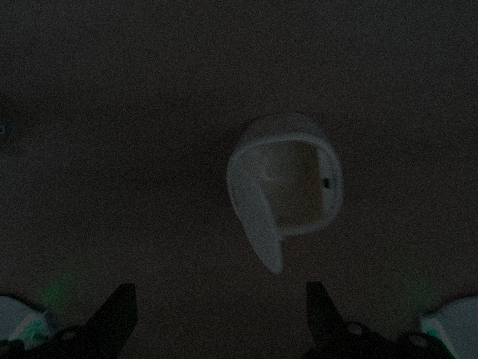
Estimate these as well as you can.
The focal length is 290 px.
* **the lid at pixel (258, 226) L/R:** Right.
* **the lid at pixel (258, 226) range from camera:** 0.349 m.
